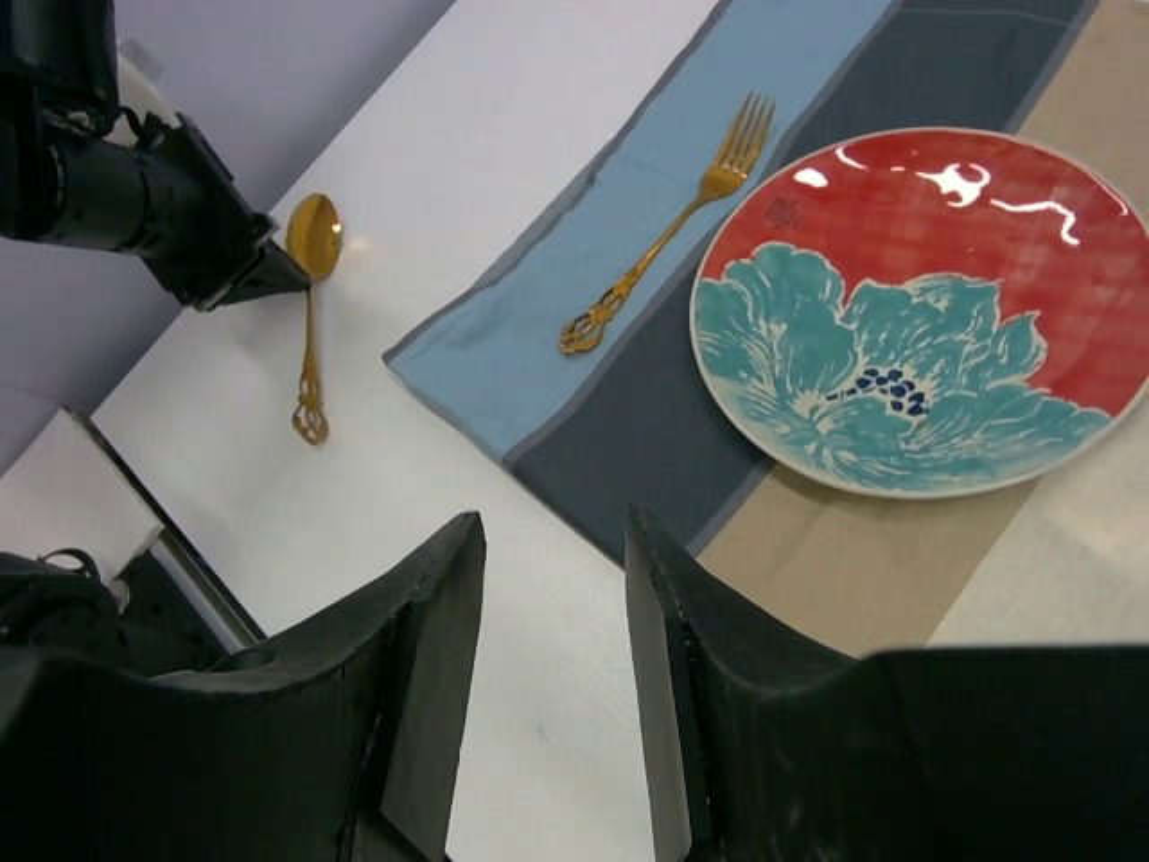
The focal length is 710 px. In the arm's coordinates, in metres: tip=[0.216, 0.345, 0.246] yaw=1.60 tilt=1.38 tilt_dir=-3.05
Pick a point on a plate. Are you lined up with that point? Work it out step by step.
Plate: pixel (920, 306)
Spot straight below the gripper: (723, 685)
Offset right in the picture ~ 0.123 m
Offset up in the picture ~ 0.175 m
Picture right, in the arm's axes = (cos(yaw), sin(yaw)) = (cos(1.60), sin(1.60)) = (-0.029, 1.000)
Picture up, in the arm's axes = (-sin(yaw), cos(yaw)) = (-1.000, -0.029)
Move = offset right * picture right + offset up * picture up = 0.123 * (-0.029, 1.000) + 0.175 * (-1.000, -0.029) = (-0.179, 0.118) m
Goal = tip + move = (0.216, 0.345) + (-0.179, 0.118) = (0.037, 0.463) m
Distance to move = sqrt((-0.179)**2 + 0.118**2) = 0.214 m
Lined up (within 0.02 m)? 0.214 >= 0.02, so no
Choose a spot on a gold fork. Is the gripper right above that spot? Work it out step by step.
Gold fork: pixel (740, 151)
Spot straight below the gripper: (723, 685)
Offset right in the picture ~ 0.048 m
Offset up in the picture ~ 0.311 m
Picture right, in the arm's axes = (cos(yaw), sin(yaw)) = (cos(1.60), sin(1.60)) = (-0.029, 1.000)
Picture up, in the arm's axes = (-sin(yaw), cos(yaw)) = (-1.000, -0.029)
Move = offset right * picture right + offset up * picture up = 0.048 * (-0.029, 1.000) + 0.311 * (-1.000, -0.029) = (-0.312, 0.039) m
Goal = tip + move = (0.216, 0.345) + (-0.312, 0.039) = (-0.096, 0.384) m
Distance to move = sqrt((-0.312)**2 + 0.039**2) = 0.314 m
Lined up (within 0.02 m)? 0.314 >= 0.02, so no
